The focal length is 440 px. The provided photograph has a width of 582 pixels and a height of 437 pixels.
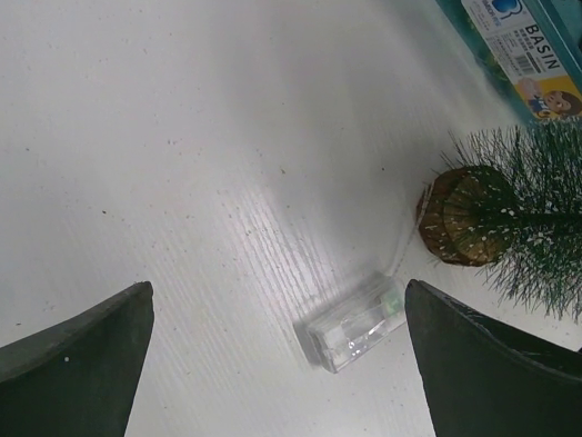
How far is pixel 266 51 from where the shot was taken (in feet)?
0.92

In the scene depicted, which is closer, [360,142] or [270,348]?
[270,348]

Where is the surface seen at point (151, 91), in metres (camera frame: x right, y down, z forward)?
(-0.079, -0.071, 0.246)

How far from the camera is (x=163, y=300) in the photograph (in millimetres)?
246

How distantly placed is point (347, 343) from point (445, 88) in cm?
21.6

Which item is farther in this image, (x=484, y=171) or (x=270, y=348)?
(x=484, y=171)

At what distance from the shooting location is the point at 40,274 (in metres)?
0.22

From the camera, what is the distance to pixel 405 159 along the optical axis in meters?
0.33

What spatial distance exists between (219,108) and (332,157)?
0.08m

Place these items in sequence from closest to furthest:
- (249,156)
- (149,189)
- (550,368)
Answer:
(550,368) < (149,189) < (249,156)

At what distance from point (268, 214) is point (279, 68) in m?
0.09

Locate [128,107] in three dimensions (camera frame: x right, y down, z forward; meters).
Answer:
(-0.090, -0.061, 0.240)

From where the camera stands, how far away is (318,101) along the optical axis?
0.974 ft

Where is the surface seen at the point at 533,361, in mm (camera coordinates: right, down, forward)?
(44, 26, 78)

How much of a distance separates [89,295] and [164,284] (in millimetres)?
40

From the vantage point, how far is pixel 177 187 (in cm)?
25.1

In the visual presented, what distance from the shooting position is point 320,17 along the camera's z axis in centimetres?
29.9

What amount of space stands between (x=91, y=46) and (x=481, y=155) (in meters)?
0.30

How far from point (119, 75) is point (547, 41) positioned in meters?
0.28

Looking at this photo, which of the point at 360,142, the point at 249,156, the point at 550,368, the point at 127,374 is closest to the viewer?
the point at 550,368

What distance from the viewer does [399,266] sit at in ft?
1.07

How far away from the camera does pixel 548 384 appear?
69 millimetres

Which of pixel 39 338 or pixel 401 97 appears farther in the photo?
pixel 401 97
